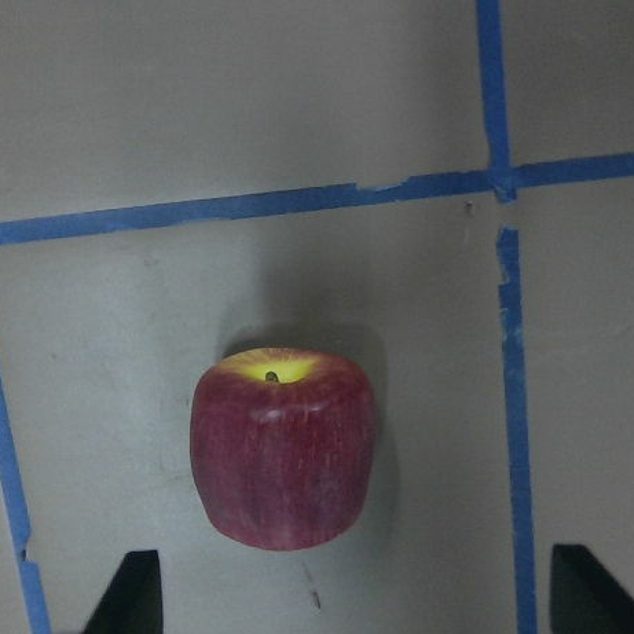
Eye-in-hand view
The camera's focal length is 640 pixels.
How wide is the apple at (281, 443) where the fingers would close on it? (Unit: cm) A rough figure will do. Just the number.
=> 7
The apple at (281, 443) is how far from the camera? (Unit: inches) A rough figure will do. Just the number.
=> 9
